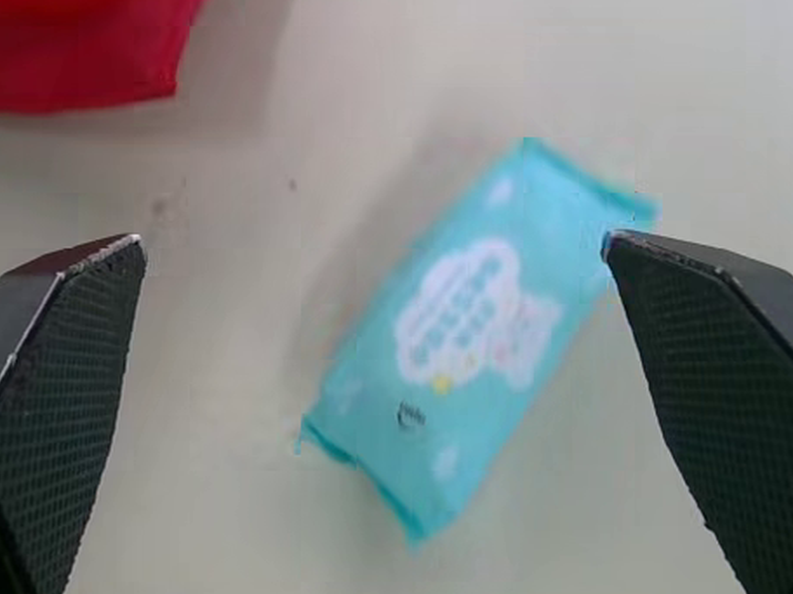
the teal packet near column 468, row 327 width, estimated - 48 millimeters.
